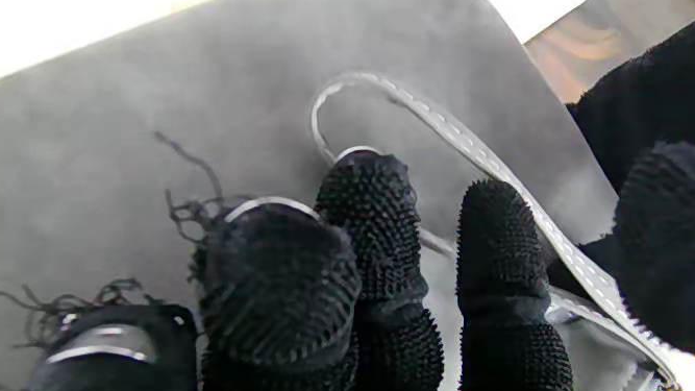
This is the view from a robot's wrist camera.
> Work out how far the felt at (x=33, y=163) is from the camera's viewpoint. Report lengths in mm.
The felt at (x=33, y=163) has a depth from the camera of 130 mm.
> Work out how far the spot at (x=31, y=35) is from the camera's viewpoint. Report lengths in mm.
The spot at (x=31, y=35) has a depth from the camera of 199 mm.
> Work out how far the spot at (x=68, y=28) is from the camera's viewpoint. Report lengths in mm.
The spot at (x=68, y=28) has a depth from the camera of 207 mm.
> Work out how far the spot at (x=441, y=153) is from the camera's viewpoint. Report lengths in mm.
The spot at (x=441, y=153) has a depth from the camera of 169 mm.
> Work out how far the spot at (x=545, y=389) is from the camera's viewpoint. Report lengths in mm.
The spot at (x=545, y=389) has a depth from the camera of 93 mm.
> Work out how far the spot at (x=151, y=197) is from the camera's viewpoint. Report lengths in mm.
The spot at (x=151, y=197) has a depth from the camera of 136 mm.
